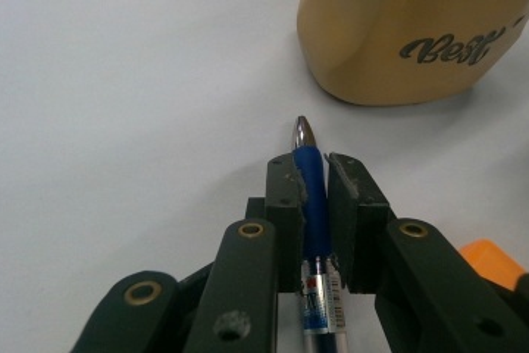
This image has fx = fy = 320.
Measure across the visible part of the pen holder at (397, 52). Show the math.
Actual size ≈ 7.2 cm
Edge pixels: (304, 52), (503, 52)
Size in the image = 503 - 304 = 199 px
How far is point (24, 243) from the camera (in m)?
0.103
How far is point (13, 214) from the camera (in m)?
0.107
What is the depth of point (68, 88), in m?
0.134
